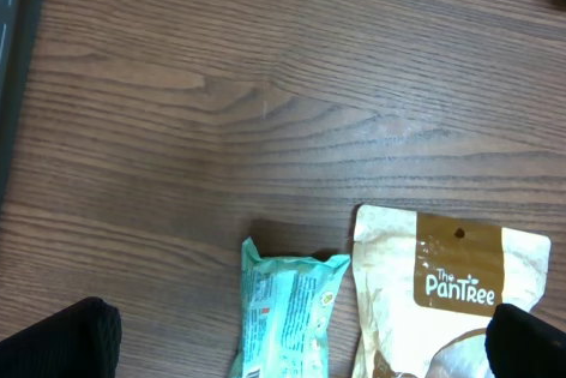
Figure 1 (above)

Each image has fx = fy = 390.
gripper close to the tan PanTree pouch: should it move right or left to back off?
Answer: left
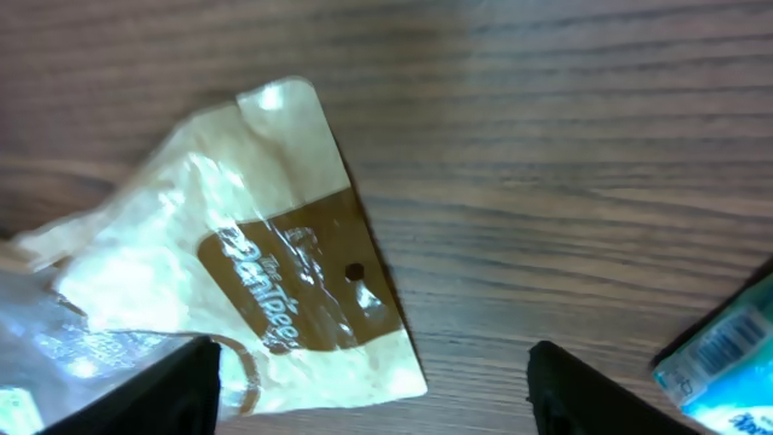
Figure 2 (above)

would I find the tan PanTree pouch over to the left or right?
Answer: left
